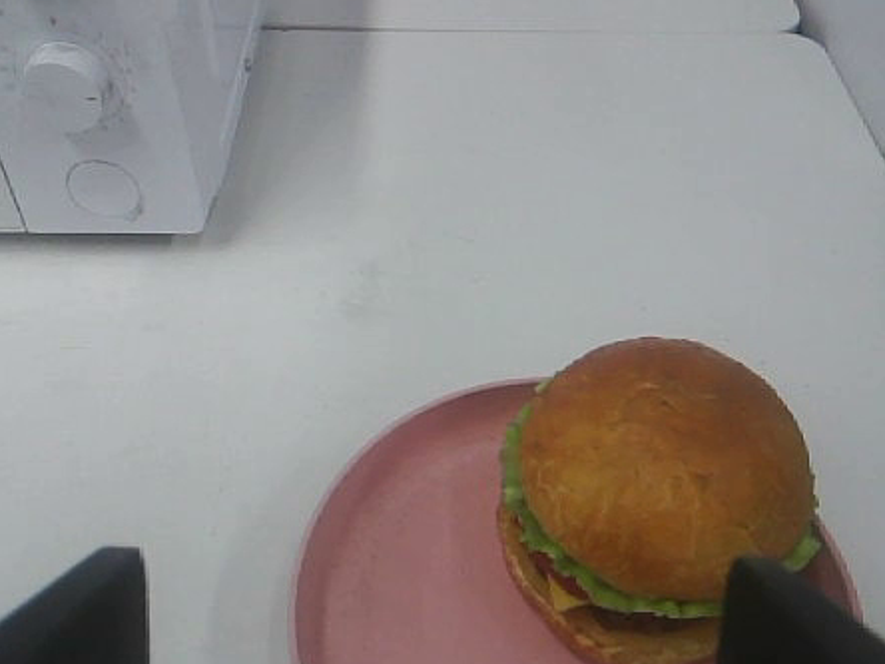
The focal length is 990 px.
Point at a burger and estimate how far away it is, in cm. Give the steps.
Position in the image: (652, 463)
Endpoints: (535, 610), (766, 384)
Apparent size = √((766 − 535)² + (610 − 384)²) = 323 px
Real size ≈ 11.5 cm
Distance = focal length × real size / apparent size = 990 × 11.5 / 323 = 35.2 cm
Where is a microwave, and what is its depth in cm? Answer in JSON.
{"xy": [14, 74], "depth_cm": 45.5}
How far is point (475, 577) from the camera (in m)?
0.391
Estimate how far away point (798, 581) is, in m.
0.114
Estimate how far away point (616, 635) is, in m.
0.353
